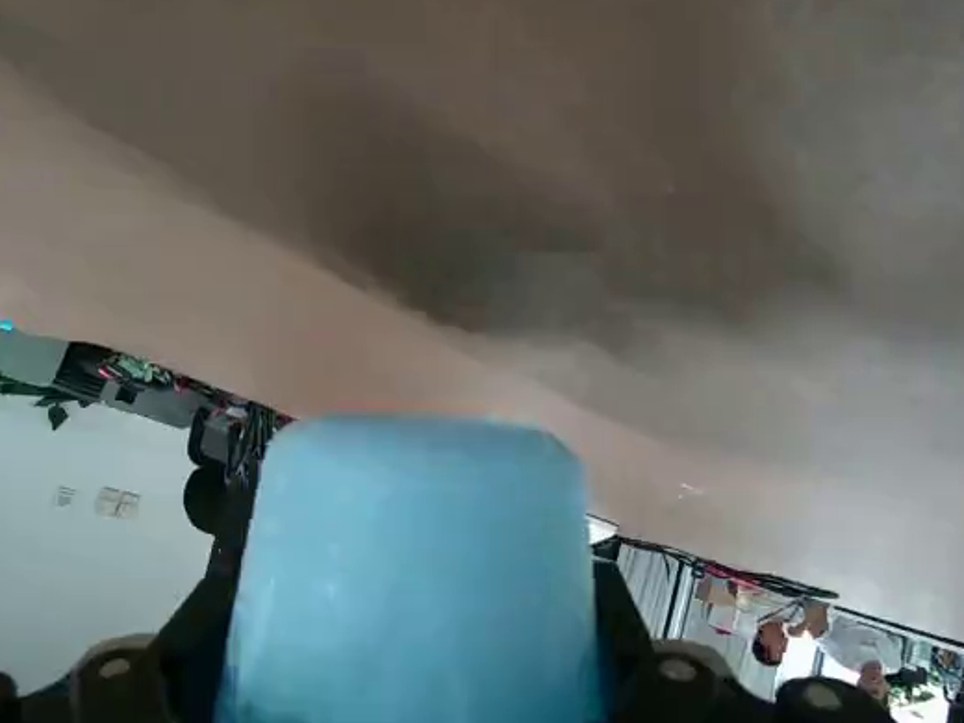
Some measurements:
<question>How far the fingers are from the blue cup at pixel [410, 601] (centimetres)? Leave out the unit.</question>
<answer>6.0</answer>
